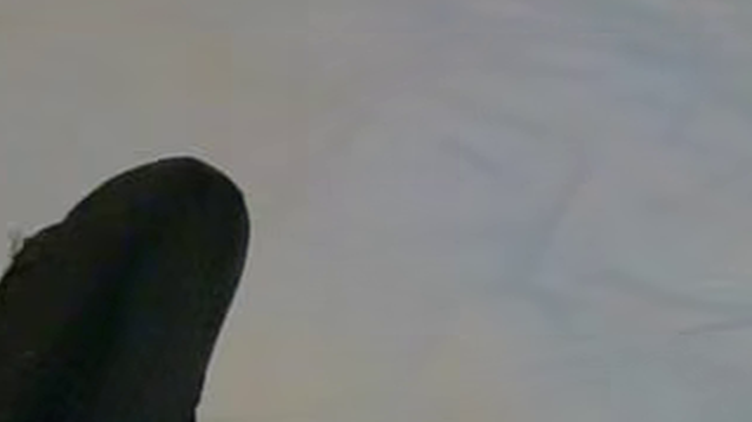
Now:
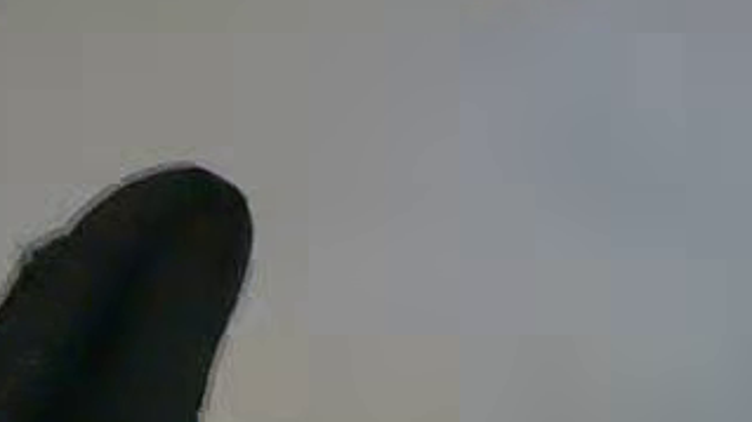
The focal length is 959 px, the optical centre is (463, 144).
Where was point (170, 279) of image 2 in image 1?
on the gripper
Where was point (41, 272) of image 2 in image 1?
on the gripper
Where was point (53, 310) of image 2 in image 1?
on the gripper
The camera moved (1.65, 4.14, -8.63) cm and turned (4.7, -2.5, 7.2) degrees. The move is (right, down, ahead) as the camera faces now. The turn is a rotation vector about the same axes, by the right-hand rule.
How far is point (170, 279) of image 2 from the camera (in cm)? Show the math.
Same point in image 1: it moves with the camera, so can't triangulate
Estimated depth ≈ 8.3 cm
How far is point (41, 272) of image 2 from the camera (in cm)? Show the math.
Same point in image 1: it moves with the camera, so can't triangulate
Estimated depth ≈ 7.5 cm
